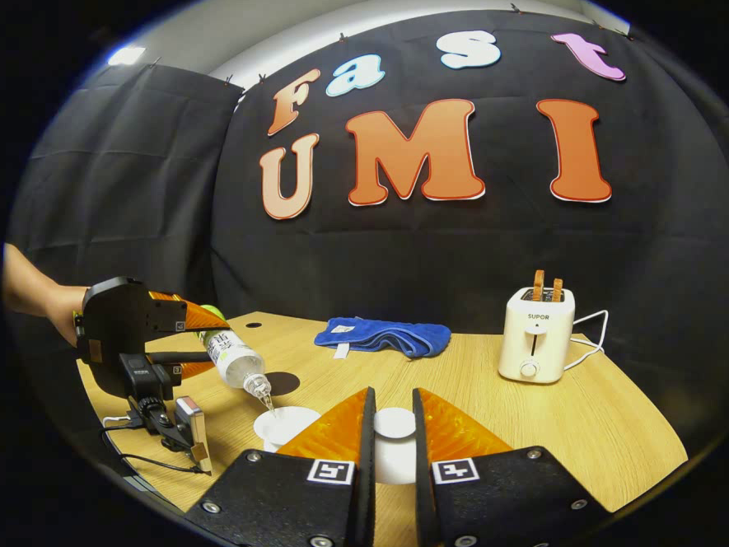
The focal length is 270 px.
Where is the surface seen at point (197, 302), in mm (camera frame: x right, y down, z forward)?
(-778, 149, 1028)

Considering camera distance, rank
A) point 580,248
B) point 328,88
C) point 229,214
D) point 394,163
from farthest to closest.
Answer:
point 229,214 → point 328,88 → point 394,163 → point 580,248

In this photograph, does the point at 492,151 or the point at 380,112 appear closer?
the point at 492,151

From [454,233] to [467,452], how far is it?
55.5cm

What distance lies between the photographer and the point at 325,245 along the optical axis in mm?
763

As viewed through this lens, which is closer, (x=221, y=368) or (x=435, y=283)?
(x=221, y=368)

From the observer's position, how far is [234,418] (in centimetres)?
31.3

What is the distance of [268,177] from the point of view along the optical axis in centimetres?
88.5

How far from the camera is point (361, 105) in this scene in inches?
25.64

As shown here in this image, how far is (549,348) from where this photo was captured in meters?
0.308

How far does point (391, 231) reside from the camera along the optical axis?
65.2 centimetres

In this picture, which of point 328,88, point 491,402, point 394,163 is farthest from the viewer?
point 328,88

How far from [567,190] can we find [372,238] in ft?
1.626

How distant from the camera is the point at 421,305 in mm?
655

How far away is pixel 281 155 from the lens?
846 mm

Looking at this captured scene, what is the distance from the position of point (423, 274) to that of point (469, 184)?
0.270m

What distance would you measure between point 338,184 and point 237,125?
910mm

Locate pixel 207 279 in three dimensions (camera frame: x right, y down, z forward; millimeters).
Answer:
(-748, 32, 1081)

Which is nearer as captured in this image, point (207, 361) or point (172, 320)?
point (172, 320)

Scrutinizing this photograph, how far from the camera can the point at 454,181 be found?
539 millimetres

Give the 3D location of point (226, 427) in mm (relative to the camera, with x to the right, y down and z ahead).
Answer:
(-213, 256, 286)

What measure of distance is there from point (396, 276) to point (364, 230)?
163 millimetres

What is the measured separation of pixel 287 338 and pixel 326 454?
660 mm
